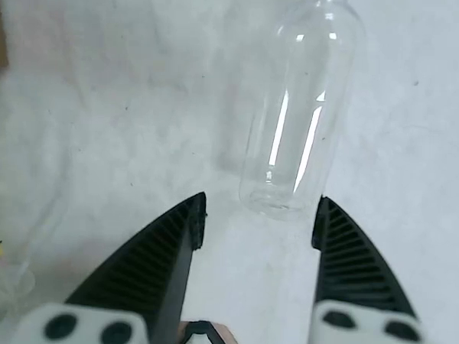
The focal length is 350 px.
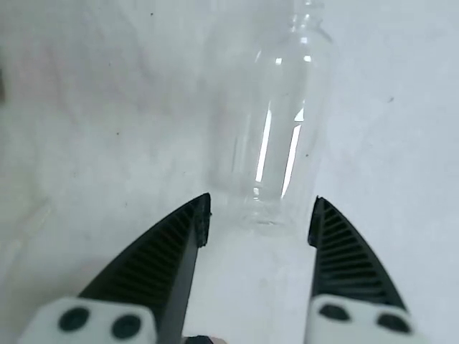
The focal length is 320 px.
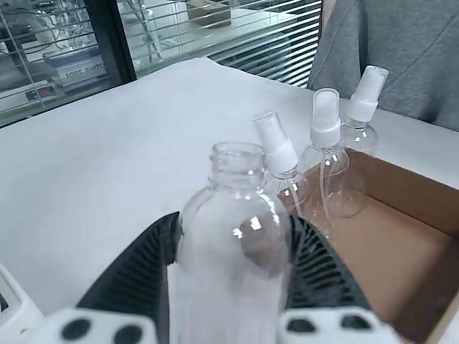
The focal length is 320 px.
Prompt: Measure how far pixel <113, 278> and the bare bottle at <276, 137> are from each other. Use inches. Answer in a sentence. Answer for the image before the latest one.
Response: The estimated distance from the bare bottle at <276, 137> to pixel <113, 278> is 4.8 inches.

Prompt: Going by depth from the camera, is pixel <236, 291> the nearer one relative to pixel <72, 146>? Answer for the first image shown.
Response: No

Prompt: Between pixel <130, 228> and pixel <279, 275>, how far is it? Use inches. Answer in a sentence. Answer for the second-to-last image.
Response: The vector from pixel <279, 275> to pixel <130, 228> has a length of 4.0 inches.

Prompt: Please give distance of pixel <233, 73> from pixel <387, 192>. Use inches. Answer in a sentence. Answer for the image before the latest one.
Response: A straight line from pixel <233, 73> to pixel <387, 192> would be 4.5 inches long.

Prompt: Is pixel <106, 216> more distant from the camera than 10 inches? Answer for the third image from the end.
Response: No

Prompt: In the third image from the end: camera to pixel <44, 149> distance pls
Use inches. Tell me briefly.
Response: The range from the camera to pixel <44, 149> is 7.6 inches.

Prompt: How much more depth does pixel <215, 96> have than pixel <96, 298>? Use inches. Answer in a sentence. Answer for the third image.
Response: How much farther pixel <215, 96> is than pixel <96, 298> from the camera: 21.5 inches.

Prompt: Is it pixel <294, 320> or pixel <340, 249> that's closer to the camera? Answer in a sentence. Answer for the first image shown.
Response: Comparing pixel <294, 320> and pixel <340, 249>, the smaller distance from the camera belongs to pixel <340, 249>.

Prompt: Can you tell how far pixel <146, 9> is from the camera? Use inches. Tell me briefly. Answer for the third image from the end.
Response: The image puts pixel <146, 9> at a depth of 6.6 inches.

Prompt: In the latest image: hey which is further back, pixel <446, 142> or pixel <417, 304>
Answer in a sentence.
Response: Checking pixel <446, 142> against pixel <417, 304>, the farther from the camera turns out to be pixel <446, 142>.

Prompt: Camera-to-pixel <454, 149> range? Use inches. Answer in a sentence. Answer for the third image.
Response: The estimated depth of pixel <454, 149> from the camera is 16.5 inches.

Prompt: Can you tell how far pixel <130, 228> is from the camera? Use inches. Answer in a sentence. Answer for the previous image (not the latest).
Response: From where the picture was taken, pixel <130, 228> is about 8.0 inches away.

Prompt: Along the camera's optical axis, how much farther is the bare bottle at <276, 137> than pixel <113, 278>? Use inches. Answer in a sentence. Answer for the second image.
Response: The bare bottle at <276, 137> is farther from the camera than pixel <113, 278> by 3.7 inches.

